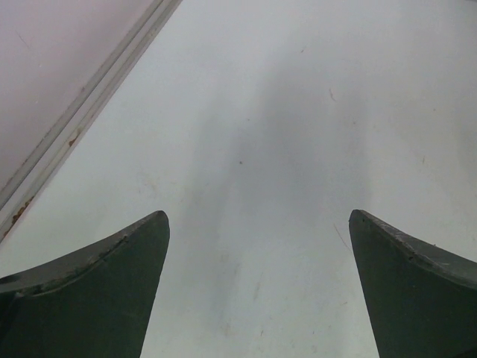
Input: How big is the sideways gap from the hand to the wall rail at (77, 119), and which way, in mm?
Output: Left 181 mm.
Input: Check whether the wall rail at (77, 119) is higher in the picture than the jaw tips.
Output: Yes.
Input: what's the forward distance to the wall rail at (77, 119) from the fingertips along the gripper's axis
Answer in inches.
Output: 6.6 in.
